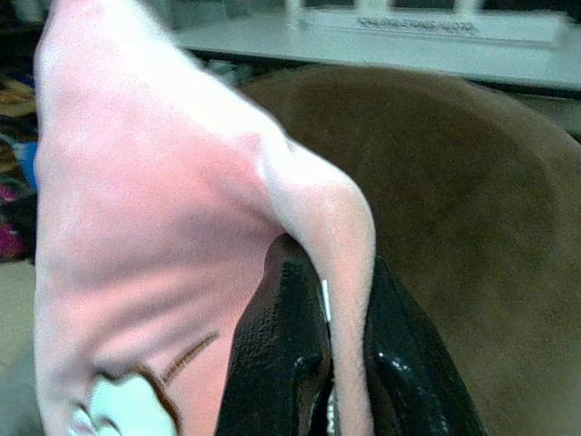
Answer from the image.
Let me know the depth of pixel x=123, y=184. I need it in metres.
=> Looks like 0.113 m.
Which is closer: pixel x=300, y=205, pixel x=195, y=351?
=> That's pixel x=300, y=205.
Estimate the true distance between pixel x=481, y=44 and pixel x=300, y=205. I need it in metres.
=> About 1.070 m, straight-line.
